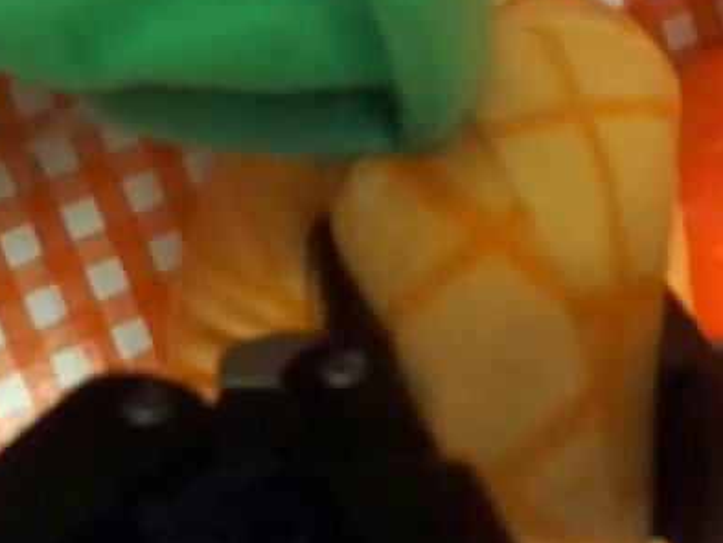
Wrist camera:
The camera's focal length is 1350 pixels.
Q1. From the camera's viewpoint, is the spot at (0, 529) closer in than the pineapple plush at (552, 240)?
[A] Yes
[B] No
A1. A

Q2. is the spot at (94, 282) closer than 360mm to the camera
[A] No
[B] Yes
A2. B

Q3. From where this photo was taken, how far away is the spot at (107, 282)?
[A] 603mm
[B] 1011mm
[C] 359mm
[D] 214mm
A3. D

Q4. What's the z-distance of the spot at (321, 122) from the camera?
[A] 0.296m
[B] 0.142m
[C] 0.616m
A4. B

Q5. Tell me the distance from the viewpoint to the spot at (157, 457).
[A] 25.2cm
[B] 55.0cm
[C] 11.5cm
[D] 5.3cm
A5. C

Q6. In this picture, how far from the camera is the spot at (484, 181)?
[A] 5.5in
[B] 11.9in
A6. A

